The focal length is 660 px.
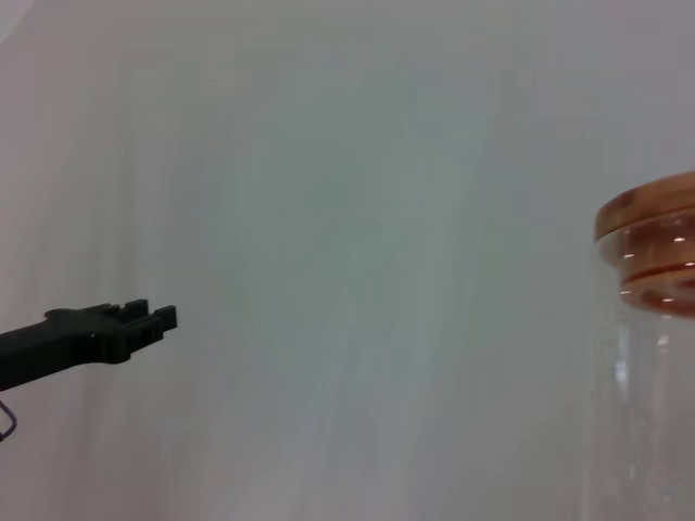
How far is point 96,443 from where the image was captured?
0.476 meters

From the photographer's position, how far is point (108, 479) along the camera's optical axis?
468 mm

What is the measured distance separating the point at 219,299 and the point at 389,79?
0.196m

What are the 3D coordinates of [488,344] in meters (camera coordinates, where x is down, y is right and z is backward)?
(0.052, 0.084, -0.415)

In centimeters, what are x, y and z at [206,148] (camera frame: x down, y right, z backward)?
(-8.6, -11.1, -49.3)

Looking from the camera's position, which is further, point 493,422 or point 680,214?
point 493,422

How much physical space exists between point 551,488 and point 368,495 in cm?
11.2

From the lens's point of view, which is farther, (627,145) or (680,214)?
(627,145)

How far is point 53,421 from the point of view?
1.611 feet

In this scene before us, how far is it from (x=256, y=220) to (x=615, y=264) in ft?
0.869

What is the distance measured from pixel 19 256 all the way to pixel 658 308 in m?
0.465

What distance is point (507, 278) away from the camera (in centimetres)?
42.0

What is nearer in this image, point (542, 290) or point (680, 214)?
point (680, 214)

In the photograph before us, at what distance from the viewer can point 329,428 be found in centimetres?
43.5

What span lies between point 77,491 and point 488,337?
310 millimetres

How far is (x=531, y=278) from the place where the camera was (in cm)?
41.5

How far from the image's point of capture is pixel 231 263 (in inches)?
18.61

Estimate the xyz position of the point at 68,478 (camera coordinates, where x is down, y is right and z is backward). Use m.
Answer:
(0.155, -0.206, -0.478)

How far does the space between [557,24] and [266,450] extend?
0.345 m

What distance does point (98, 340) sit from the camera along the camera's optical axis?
0.329m

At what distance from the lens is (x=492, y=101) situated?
442 mm
